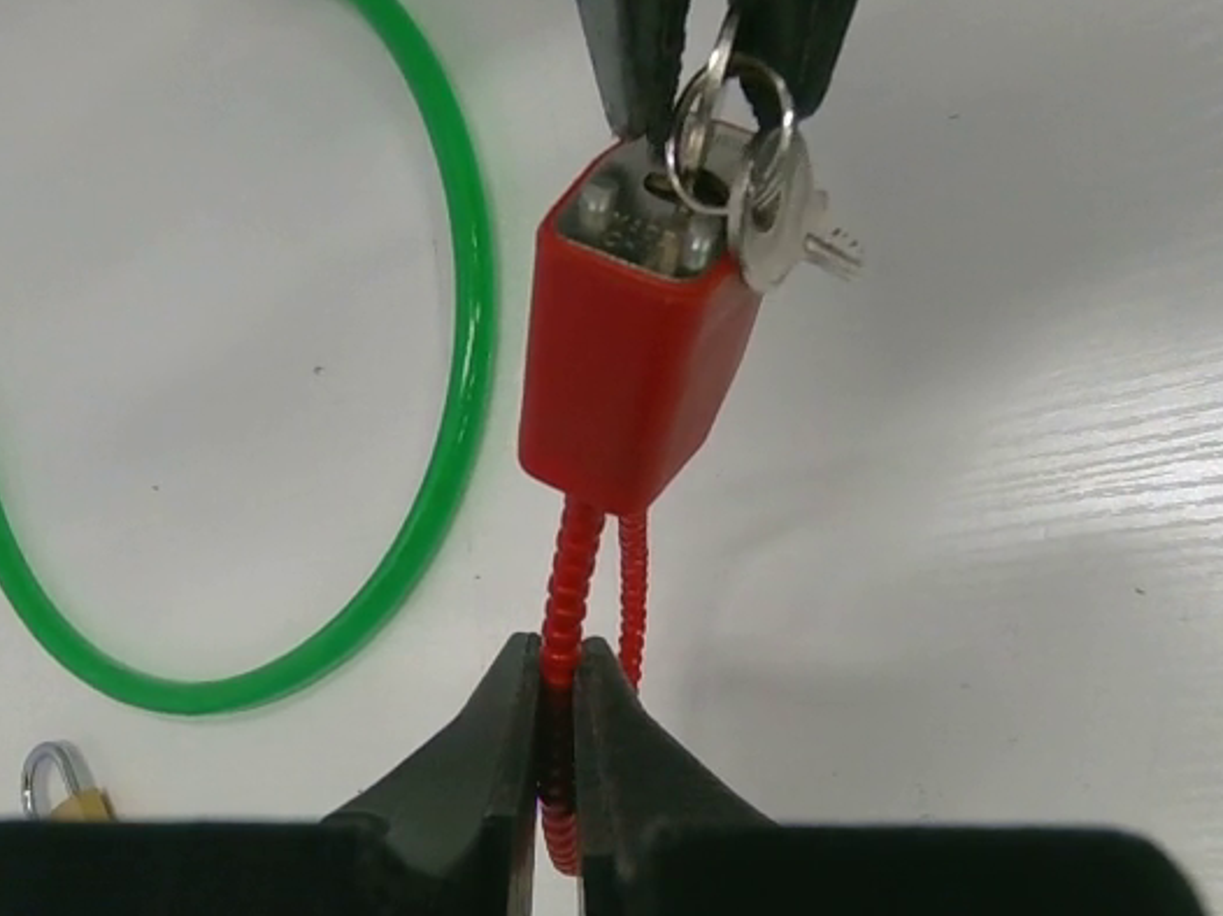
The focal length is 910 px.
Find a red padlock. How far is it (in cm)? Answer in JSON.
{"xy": [642, 303], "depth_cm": 8.0}
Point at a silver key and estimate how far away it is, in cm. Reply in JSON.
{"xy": [782, 224], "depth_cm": 8.4}
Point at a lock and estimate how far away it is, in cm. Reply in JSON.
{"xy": [77, 786], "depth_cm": 36.3}
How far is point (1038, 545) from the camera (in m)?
0.194
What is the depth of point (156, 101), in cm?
35.2
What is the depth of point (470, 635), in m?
0.270
